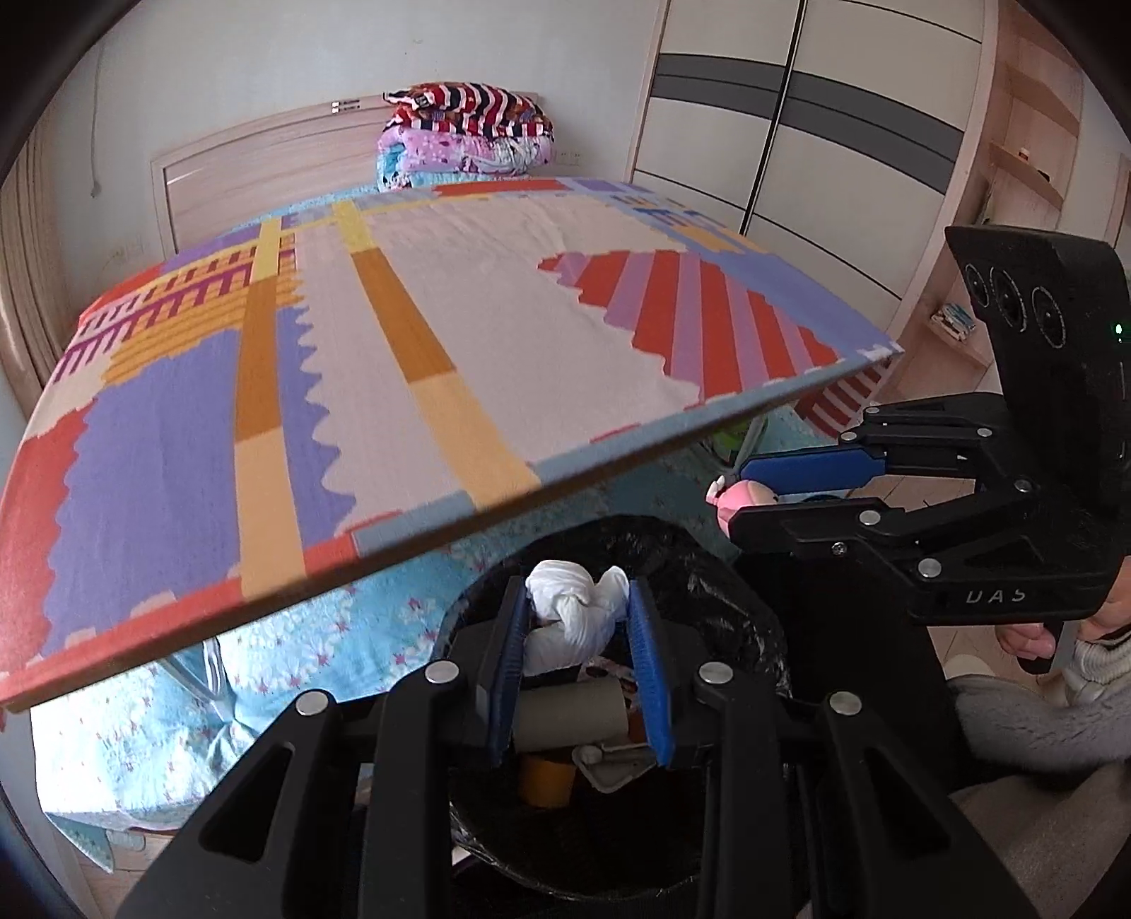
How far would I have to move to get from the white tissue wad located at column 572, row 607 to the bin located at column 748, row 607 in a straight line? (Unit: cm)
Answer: 19.8cm
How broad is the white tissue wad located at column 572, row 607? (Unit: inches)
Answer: 0.9in
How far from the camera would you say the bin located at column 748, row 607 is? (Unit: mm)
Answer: 260mm
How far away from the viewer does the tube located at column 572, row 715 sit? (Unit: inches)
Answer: 12.7in
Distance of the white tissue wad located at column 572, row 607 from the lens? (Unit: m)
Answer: 0.104m
